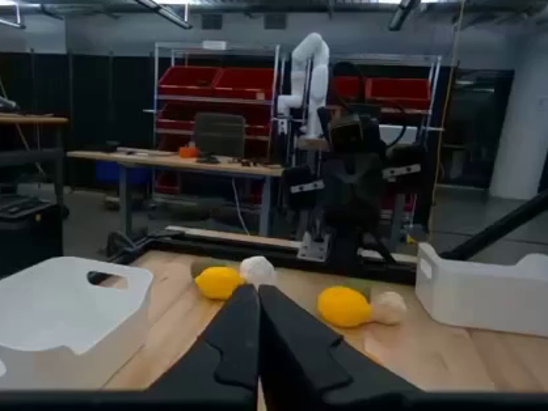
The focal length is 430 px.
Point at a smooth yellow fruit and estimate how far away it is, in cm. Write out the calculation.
Pixel: (345, 309)
Edge pixels: (317, 307), (370, 307)
Apparent span = 370 - 317 = 53 px
Actual span ≈ 6.6 cm
Distance = focal length × actual span / apparent span = 430 × 6.6 / 53 = 53.5 cm
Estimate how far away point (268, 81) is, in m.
3.64
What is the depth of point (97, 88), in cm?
444.5
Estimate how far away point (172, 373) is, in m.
0.06
